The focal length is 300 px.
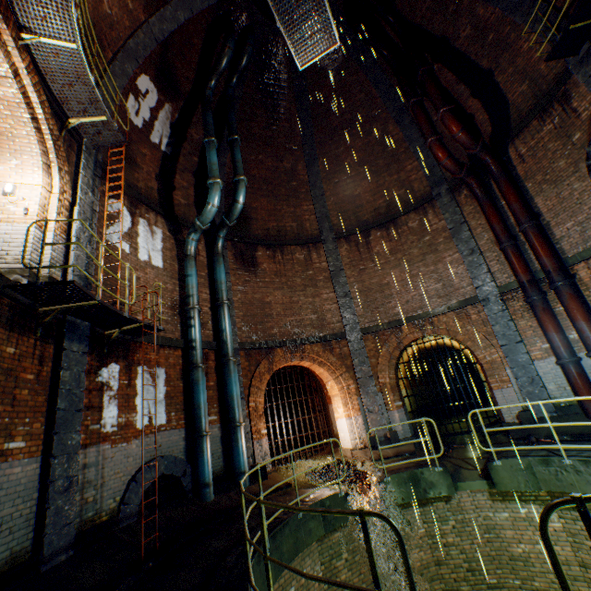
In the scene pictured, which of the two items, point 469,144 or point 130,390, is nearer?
point 130,390

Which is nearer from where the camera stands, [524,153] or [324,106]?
[524,153]

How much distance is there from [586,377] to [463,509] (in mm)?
5295

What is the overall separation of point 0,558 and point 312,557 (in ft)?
18.9

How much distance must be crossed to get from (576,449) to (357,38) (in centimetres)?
1640

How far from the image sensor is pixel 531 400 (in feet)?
32.1

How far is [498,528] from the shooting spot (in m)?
7.53

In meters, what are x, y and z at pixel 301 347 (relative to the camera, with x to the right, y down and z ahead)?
(0.25, 2.21, 12.52)

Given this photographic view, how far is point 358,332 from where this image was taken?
12.9 meters

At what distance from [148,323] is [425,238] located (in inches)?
456

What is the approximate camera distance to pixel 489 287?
11.1m

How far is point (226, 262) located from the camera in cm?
1248

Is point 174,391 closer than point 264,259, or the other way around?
point 174,391

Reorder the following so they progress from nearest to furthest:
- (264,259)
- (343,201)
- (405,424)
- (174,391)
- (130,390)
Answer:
(130,390)
(174,391)
(405,424)
(264,259)
(343,201)

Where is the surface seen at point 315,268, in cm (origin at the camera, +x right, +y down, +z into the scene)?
(96, -132, 1431)

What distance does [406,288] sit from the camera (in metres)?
13.2

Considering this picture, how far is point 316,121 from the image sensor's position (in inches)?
586

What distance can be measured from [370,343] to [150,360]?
868 centimetres

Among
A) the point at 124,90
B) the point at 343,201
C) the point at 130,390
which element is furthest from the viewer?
the point at 343,201

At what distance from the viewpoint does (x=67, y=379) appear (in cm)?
584

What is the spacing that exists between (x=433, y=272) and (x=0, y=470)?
45.1 feet

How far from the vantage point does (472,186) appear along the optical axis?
11344mm

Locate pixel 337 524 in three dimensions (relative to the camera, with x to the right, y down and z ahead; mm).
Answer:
(1024, 5568, 7199)
